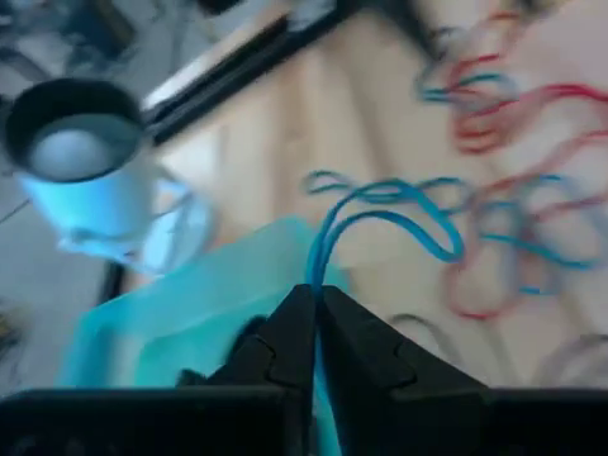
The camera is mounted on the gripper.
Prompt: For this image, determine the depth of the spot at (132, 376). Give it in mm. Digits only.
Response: 381

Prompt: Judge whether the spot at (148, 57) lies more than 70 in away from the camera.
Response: yes

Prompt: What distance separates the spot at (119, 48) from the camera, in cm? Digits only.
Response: 394.5

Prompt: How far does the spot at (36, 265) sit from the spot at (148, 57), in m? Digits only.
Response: 2.031

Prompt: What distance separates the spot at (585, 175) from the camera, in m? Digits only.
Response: 0.252

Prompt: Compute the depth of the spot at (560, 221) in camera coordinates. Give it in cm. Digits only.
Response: 24.7

